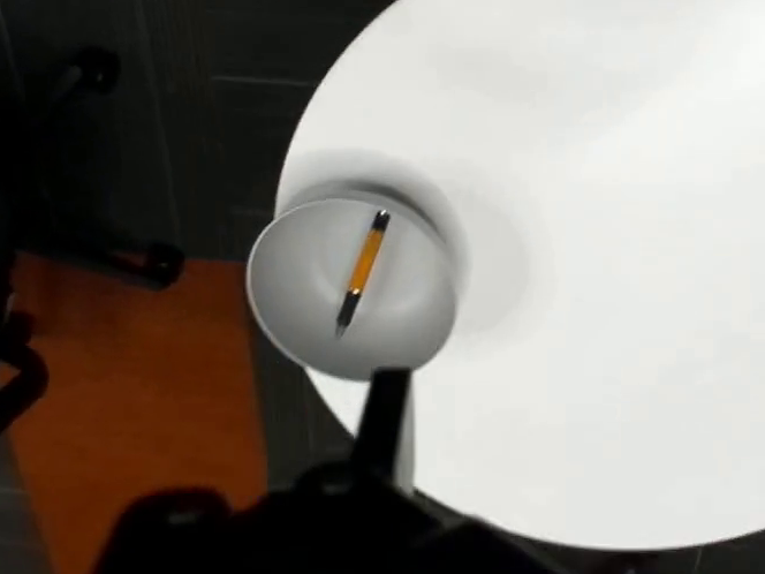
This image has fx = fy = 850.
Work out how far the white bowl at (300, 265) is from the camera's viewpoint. 73.2 cm
